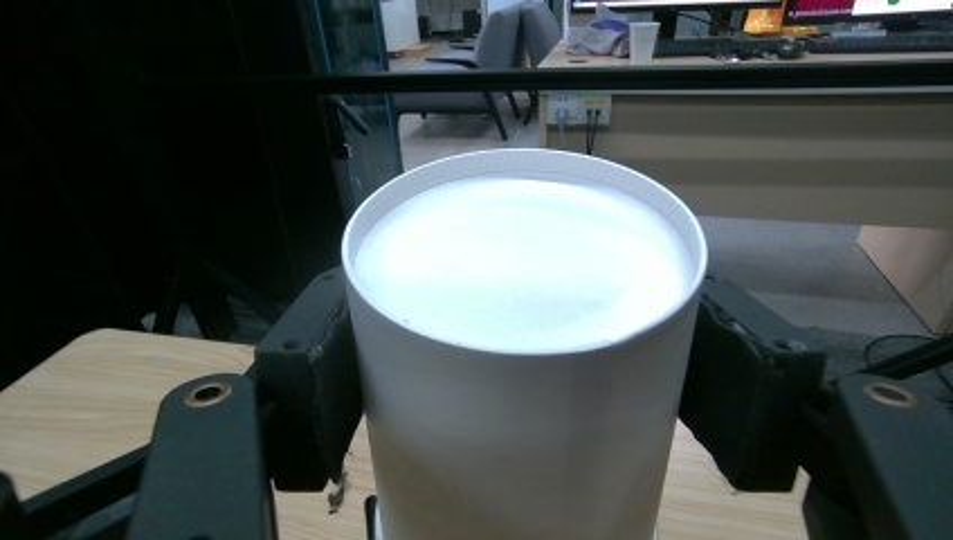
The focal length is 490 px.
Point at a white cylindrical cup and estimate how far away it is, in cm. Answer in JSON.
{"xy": [527, 253], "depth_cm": 8.0}
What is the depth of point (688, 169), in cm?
135.6
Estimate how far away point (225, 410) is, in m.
0.063
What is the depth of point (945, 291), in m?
1.412
